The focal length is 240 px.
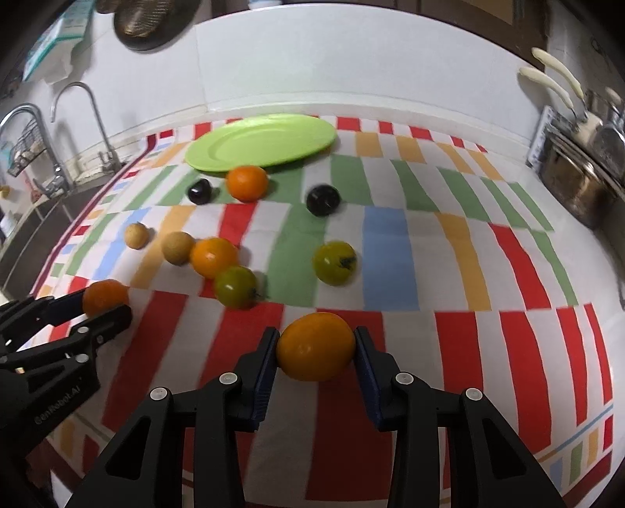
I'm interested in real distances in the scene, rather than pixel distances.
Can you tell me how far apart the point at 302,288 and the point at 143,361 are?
12.5 cm

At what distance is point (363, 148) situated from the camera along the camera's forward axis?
309 millimetres

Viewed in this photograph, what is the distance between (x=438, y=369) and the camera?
4.83 inches

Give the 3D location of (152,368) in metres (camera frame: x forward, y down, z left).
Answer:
(0.122, 0.066, 0.108)

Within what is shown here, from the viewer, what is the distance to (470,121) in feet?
1.12

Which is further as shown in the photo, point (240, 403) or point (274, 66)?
point (274, 66)

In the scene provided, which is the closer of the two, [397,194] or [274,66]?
[397,194]

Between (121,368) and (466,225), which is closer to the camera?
(121,368)

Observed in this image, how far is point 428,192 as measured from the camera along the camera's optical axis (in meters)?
0.24

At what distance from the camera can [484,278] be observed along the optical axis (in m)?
0.16

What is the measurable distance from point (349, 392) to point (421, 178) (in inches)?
9.88

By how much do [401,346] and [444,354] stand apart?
0.03m

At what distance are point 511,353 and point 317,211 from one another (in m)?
0.19

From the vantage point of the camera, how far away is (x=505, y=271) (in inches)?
6.58

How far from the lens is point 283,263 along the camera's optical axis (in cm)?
17.5

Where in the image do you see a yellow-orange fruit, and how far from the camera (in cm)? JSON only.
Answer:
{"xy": [316, 346], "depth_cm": 9.4}

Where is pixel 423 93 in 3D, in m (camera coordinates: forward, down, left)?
(0.326, -0.324, -0.199)

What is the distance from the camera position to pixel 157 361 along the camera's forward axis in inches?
4.93
